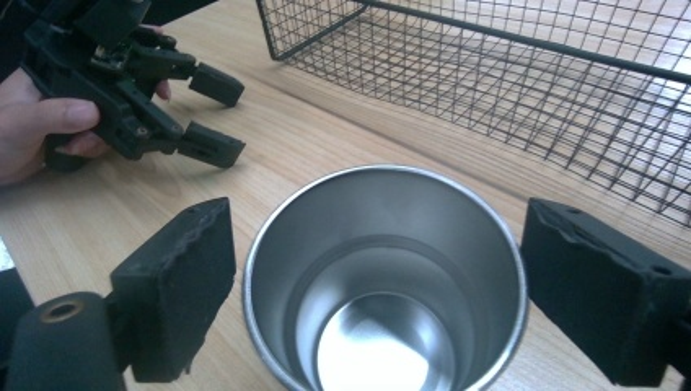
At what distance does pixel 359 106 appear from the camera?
11.49 inches

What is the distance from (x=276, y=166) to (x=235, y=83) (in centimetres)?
9.4

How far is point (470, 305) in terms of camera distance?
130mm

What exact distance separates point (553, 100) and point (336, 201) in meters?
0.224

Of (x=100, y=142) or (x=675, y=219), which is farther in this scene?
(x=100, y=142)

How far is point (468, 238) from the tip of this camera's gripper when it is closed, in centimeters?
3.6

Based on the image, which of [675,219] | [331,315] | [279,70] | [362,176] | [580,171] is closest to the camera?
[362,176]

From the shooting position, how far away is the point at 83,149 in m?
0.244

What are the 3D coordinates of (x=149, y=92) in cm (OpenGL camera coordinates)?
(-15.3, 8.0, -27.4)

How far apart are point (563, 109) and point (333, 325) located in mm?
230

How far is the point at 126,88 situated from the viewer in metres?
0.214

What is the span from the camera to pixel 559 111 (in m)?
0.258

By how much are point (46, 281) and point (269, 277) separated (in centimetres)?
17.7

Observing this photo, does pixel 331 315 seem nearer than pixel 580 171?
Yes

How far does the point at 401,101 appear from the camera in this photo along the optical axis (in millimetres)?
289

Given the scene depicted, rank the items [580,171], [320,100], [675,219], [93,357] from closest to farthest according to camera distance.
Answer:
[93,357], [675,219], [580,171], [320,100]

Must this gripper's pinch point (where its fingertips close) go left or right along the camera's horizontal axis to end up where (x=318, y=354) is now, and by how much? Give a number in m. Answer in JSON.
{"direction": "left", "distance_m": 0.020}

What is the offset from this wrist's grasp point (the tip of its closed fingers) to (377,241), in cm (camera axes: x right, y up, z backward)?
(0.5, -1.3, -3.5)

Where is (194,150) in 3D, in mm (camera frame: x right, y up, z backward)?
(-100, 30, -236)

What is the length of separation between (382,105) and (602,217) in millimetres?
170

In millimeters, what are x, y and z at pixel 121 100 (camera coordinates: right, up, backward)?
(-132, 56, -208)

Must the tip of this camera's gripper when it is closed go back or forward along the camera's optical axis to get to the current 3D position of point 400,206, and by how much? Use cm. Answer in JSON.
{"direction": "forward", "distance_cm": 2.3}

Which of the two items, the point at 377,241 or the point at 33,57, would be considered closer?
the point at 377,241

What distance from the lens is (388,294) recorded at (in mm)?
157

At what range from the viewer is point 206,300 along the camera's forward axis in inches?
3.06

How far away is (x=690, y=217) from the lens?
19.0 centimetres

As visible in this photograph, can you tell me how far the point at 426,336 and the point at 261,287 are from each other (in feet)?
0.252
